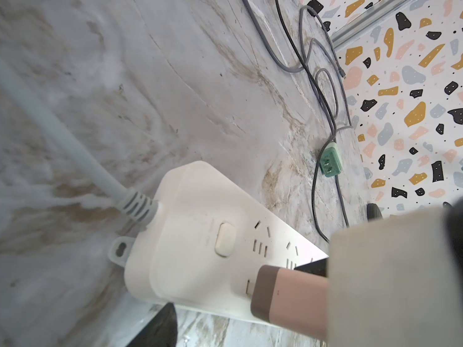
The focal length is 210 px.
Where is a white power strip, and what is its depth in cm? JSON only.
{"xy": [178, 270], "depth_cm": 9.3}
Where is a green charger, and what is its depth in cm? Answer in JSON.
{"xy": [331, 164], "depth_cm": 32.6}
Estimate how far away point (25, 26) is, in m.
0.10
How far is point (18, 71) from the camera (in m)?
0.09
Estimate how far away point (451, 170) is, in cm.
57.4
